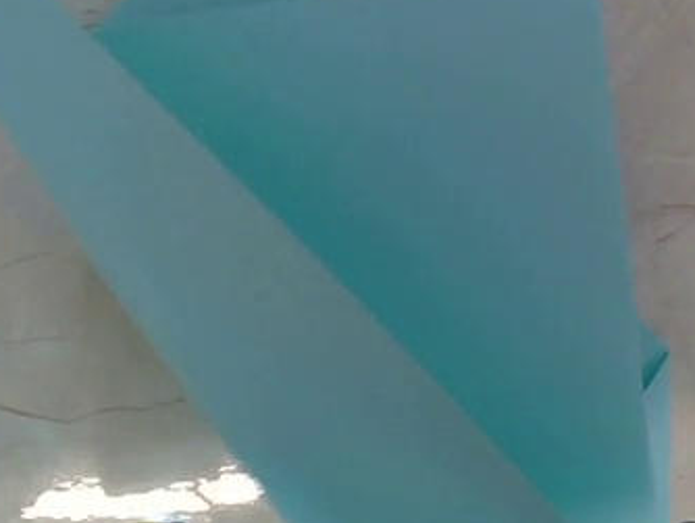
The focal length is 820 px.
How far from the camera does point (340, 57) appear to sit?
105 millimetres

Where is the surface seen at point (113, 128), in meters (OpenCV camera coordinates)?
(-0.026, -0.015, 0.095)

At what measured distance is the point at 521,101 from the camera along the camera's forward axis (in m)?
0.11

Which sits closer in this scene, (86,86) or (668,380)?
(86,86)

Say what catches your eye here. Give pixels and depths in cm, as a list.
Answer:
- plane (394,294): 11.1 cm

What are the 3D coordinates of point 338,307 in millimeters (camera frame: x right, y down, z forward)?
(-1, 5, 93)

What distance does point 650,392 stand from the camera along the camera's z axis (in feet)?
0.39

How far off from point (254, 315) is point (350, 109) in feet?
0.10

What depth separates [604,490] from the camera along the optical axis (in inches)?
4.62

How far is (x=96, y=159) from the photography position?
0.10m

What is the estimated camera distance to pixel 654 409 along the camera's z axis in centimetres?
12.1

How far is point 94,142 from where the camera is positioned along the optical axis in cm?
9.6

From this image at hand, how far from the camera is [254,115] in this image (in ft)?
0.35

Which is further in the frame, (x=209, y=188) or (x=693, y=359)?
(x=693, y=359)

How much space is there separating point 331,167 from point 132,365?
3.9cm
